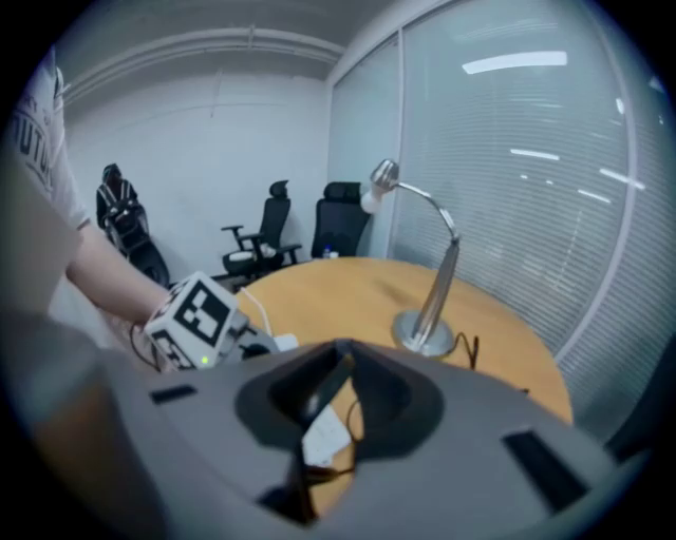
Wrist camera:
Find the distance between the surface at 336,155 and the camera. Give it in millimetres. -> 1533 mm or so.
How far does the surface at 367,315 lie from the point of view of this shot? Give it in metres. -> 0.422 m, roughly.
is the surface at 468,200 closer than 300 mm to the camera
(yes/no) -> No
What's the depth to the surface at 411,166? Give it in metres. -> Depth: 0.785 m.
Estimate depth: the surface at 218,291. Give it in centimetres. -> I'd say 15.1 cm.
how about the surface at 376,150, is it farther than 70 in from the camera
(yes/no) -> No
